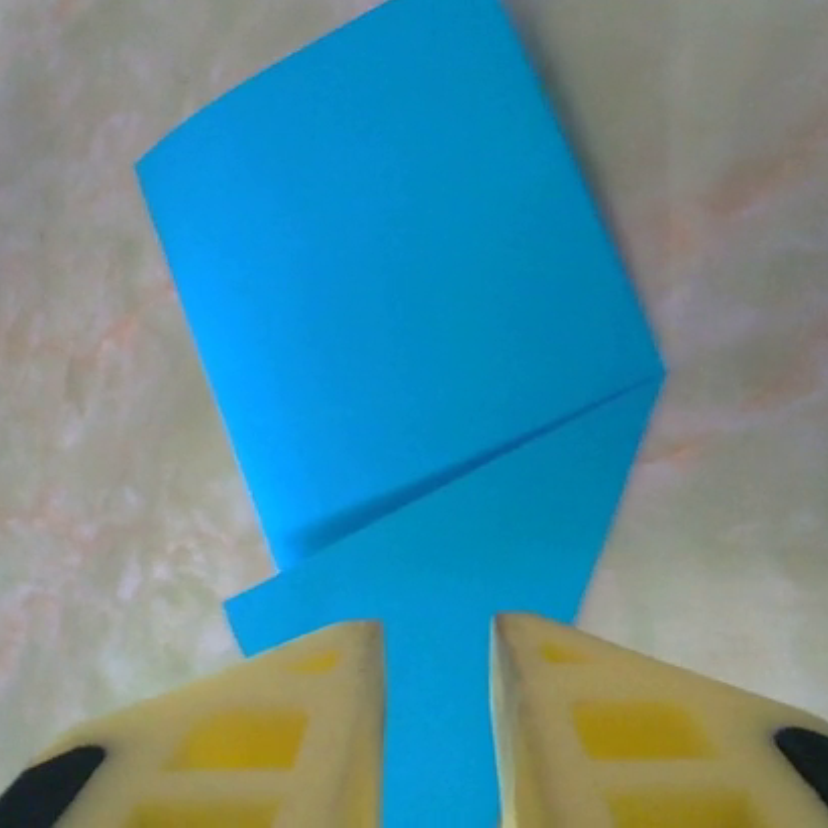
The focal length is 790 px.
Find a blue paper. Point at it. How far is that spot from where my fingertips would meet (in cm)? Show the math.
Where the fingertips would meet: at (436, 652), depth ~ 9.3 cm
Blue paper: at (400, 277), depth ~ 16.8 cm
Forward = object depth - fingertip depth = 16.8 - 9.3 = 7.5 cm
Right of the fingertips ~ -0.6 cm
Down from the fingertips ~ -5.1 cm
Distance = sqrt(forward**2 + right**2 + down**2) = sqrt(7.5**2 + (-0.6)**2 + (-5.1)**2) = 9.1 cm
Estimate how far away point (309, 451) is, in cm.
17.6
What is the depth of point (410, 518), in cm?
16.6
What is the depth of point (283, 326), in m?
0.177
